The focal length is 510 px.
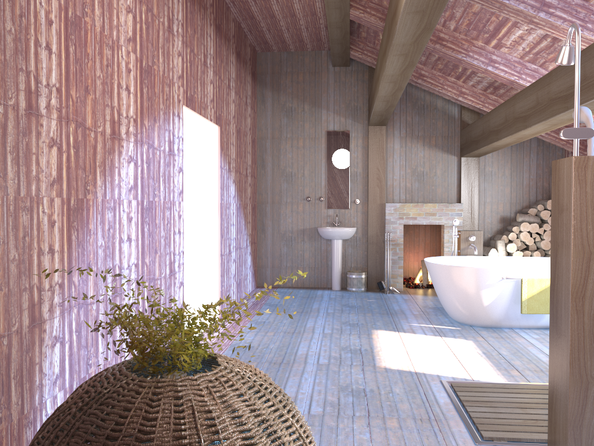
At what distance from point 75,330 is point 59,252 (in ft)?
1.52

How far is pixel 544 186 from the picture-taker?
761 cm

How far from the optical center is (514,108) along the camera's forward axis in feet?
17.1

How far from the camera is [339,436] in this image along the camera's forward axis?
2.78 metres

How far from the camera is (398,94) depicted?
5578mm

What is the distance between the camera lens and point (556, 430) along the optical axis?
8.32 feet

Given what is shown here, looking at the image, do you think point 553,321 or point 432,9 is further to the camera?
point 432,9

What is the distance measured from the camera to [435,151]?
775cm

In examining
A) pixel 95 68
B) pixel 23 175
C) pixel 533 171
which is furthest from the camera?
pixel 533 171

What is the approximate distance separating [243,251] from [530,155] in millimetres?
4447

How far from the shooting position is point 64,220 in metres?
2.69

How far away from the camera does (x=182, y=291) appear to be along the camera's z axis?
454 centimetres

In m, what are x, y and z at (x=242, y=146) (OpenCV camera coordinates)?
(-0.74, -1.03, 6.94)

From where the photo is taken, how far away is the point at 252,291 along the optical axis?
758cm

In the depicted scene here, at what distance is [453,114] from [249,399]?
23.0 feet

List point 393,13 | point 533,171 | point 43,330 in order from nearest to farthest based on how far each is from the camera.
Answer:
point 43,330, point 393,13, point 533,171

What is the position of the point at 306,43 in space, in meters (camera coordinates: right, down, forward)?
(0.14, -2.62, 7.51)

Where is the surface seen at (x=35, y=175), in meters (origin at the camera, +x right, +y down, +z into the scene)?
(-1.24, -0.23, 2.44)

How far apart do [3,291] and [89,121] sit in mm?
1129

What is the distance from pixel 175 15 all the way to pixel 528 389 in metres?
3.97

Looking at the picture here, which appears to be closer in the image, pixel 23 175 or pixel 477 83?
pixel 23 175

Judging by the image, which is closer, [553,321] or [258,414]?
[258,414]

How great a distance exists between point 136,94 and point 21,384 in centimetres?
204
